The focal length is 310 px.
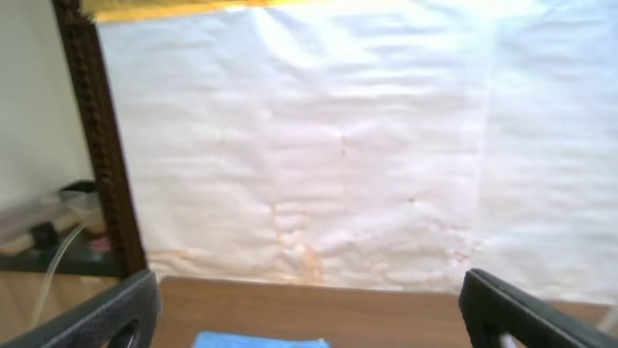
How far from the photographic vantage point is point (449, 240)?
2.448ft

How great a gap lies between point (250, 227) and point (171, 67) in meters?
0.429

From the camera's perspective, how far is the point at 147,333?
3.69 inches

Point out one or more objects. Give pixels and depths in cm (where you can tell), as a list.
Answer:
- wrinkled white sheet [337, 145]: 71.6 cm
- dark perforated post [101, 145]: 79.1 cm
- cloth [261, 340]

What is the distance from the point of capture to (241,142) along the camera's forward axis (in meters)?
0.744

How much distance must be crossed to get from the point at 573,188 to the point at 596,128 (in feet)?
0.429

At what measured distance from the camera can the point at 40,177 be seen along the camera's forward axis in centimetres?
127.6

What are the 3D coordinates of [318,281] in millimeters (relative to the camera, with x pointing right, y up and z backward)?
(41, -283, -834)

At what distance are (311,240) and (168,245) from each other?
403mm

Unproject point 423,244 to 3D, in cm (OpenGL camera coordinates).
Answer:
(29.3, -16.6, -75.8)

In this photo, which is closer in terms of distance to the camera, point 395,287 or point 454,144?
point 454,144

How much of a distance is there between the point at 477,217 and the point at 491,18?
41.8cm

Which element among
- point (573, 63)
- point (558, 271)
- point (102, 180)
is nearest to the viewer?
point (573, 63)

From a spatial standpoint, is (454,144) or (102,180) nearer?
(454,144)

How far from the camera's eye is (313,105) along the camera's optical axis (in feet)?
2.282

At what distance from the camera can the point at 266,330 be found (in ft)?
2.306

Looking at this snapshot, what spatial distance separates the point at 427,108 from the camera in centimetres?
66.7

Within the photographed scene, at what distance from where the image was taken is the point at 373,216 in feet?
2.480
